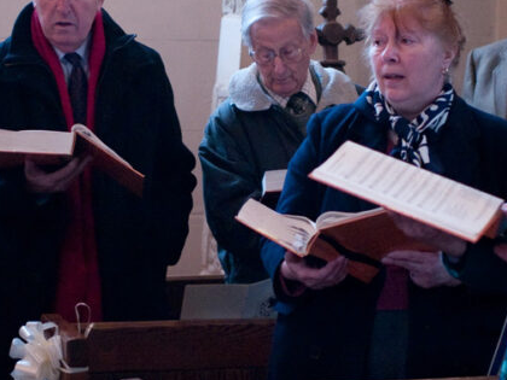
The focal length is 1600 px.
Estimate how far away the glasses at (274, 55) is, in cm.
395.4
